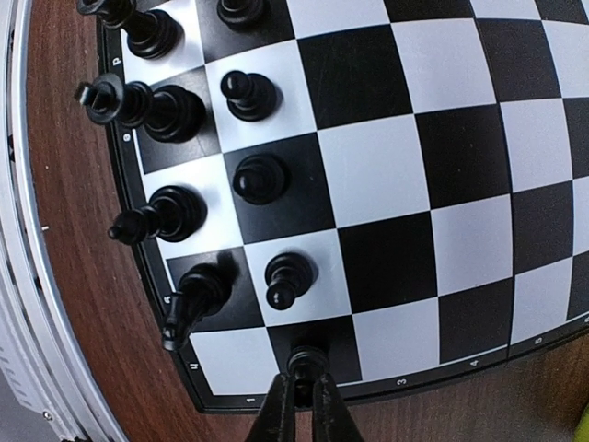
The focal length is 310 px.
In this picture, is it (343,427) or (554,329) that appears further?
(554,329)

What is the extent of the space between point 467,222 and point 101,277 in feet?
0.531

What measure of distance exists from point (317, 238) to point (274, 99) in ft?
0.152

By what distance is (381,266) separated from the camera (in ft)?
0.331

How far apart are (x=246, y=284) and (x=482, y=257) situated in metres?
0.084

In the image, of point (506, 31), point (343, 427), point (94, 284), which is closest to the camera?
point (343, 427)

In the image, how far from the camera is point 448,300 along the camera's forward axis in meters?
0.101

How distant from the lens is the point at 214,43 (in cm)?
9.2

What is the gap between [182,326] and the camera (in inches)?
3.31

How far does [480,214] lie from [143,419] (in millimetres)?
211

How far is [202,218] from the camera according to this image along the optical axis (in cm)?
10.3

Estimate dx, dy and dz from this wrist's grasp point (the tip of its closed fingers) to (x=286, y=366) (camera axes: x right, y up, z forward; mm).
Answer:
(-7, -2, 19)

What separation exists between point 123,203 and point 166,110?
0.043 metres

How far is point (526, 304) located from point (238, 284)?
0.113 metres

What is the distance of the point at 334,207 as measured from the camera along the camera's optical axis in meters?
0.099

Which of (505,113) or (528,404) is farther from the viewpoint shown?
(528,404)

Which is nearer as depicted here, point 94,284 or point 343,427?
point 343,427

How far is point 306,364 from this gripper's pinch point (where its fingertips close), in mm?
9

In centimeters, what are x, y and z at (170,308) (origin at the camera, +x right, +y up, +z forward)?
(-3.9, -2.7, 8.7)

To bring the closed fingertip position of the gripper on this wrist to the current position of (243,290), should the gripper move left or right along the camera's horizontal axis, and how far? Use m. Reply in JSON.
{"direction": "left", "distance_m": 0.021}

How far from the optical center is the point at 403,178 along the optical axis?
95mm

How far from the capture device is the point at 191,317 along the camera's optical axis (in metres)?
0.089

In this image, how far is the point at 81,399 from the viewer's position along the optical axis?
15.3 cm

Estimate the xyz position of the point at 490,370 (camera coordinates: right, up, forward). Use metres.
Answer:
(0.082, -0.065, 0.106)

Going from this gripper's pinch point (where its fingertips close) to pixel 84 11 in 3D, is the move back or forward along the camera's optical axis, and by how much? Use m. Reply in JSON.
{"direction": "back", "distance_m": 0.035}

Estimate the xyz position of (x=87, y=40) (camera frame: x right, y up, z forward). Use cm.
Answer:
(-10.3, 8.7, 11.1)

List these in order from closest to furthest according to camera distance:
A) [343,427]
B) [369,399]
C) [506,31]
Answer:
[343,427]
[506,31]
[369,399]
